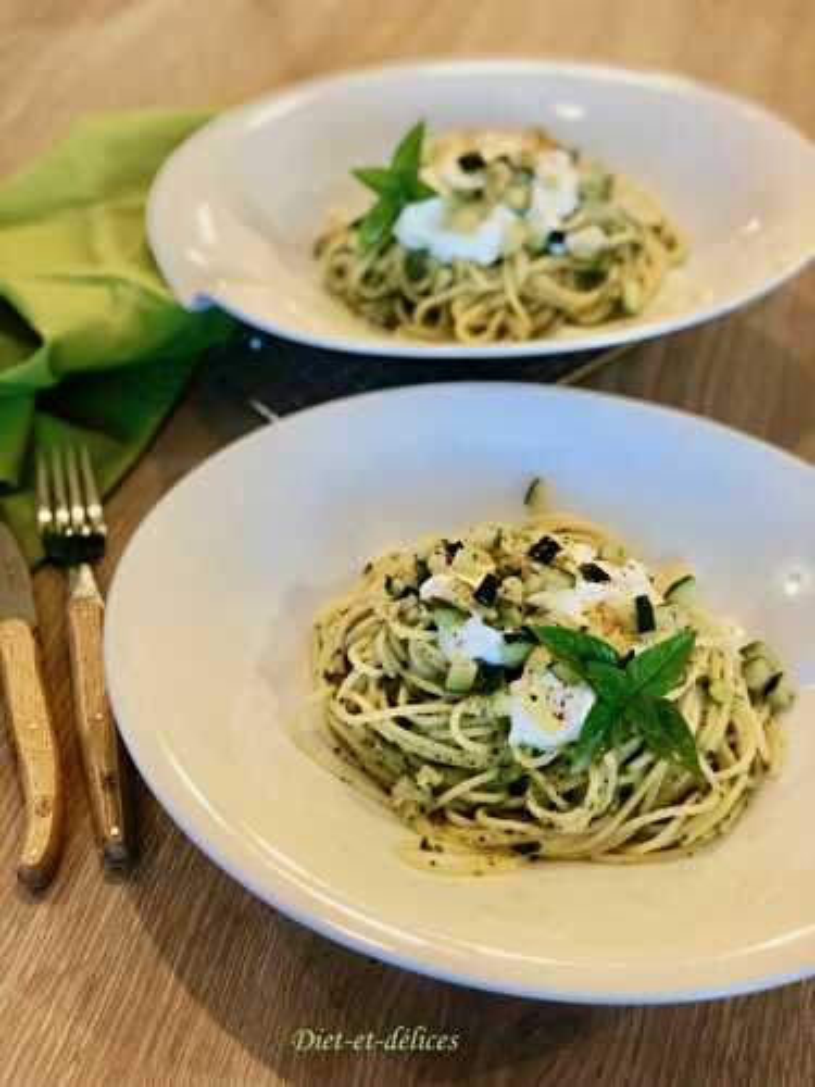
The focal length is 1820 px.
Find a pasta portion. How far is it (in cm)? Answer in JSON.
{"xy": [544, 698], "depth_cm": 61.3}
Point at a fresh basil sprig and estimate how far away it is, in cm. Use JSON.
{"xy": [629, 692], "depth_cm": 60.3}
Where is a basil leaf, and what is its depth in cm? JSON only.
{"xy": [574, 646], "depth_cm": 60.5}
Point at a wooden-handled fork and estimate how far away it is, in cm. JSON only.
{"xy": [85, 640], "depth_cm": 68.0}
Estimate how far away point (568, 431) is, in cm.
73.3
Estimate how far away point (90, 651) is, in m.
0.674
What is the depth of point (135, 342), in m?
0.812
